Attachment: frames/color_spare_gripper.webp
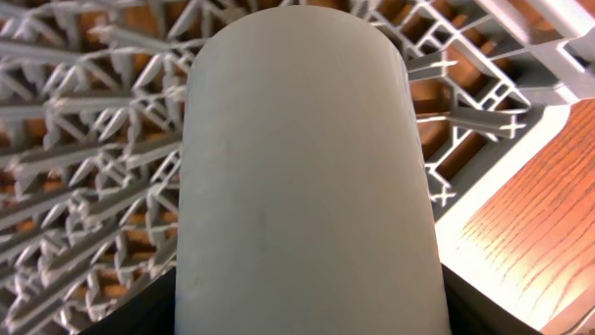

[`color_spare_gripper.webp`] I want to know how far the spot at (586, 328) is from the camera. 0.301 m
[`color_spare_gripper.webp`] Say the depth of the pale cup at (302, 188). 0.064 m
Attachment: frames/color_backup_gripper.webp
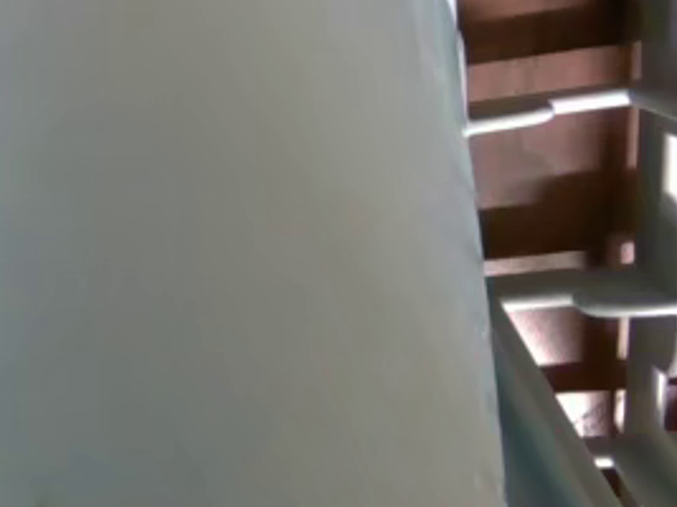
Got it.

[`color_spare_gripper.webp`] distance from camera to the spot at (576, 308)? 0.296 m
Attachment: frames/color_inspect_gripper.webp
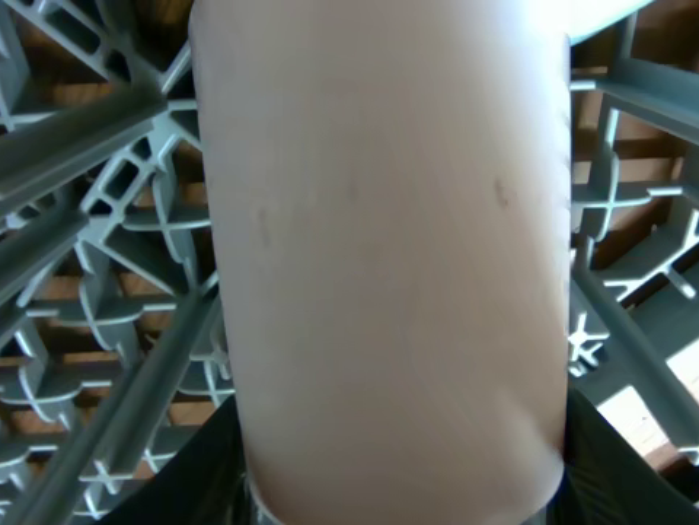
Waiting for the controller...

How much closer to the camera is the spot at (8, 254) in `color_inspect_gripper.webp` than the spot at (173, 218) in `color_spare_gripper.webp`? 0.144 m
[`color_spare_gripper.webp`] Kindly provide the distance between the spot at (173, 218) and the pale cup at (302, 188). 0.254 m
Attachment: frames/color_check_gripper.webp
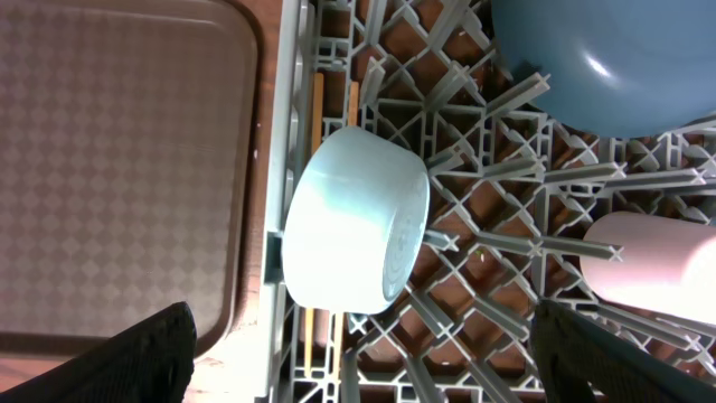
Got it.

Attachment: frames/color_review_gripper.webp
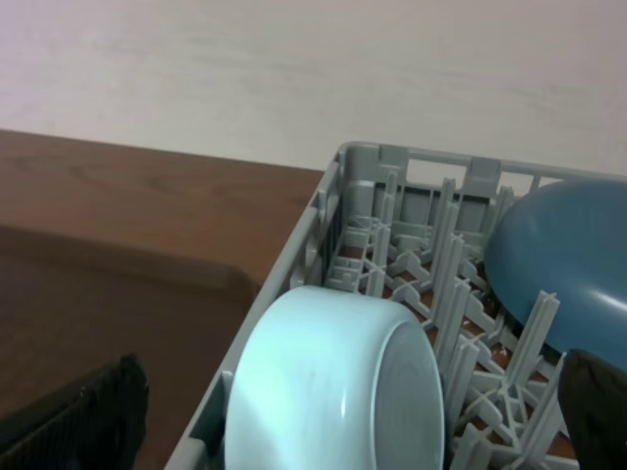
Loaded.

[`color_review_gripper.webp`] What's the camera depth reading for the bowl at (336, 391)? 0.145 m
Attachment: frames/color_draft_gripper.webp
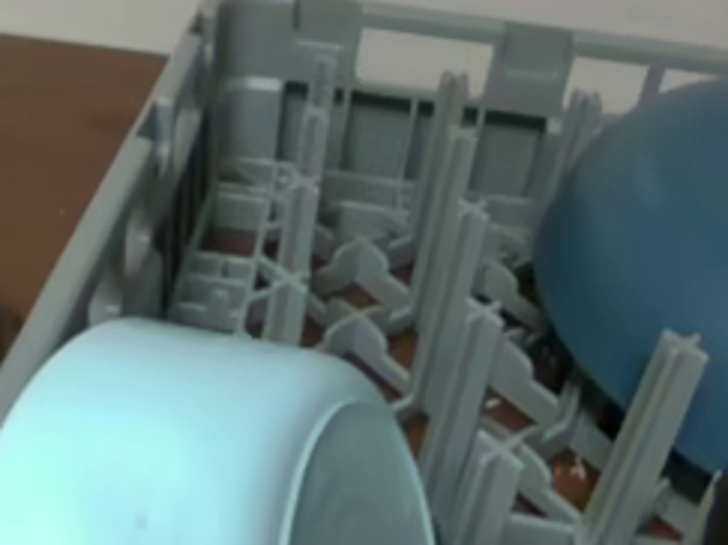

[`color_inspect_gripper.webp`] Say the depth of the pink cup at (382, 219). 0.067 m
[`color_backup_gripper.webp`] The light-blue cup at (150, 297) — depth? 0.065 m
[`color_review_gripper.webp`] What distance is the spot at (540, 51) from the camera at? 0.491 m
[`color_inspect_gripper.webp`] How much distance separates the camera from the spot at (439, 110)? 0.065 m
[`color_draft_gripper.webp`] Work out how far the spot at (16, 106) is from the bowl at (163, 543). 0.421 m
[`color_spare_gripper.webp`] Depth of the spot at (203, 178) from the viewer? 0.074 m
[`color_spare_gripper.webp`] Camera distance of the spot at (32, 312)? 0.237 m
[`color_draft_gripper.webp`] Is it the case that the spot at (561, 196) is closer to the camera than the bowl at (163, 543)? no
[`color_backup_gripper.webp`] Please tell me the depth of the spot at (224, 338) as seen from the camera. 0.066 m
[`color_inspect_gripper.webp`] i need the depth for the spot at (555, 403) 0.079 m
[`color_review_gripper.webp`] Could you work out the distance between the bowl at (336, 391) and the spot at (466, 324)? 0.241 m
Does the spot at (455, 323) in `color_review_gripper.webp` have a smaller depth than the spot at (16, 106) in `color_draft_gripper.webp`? yes
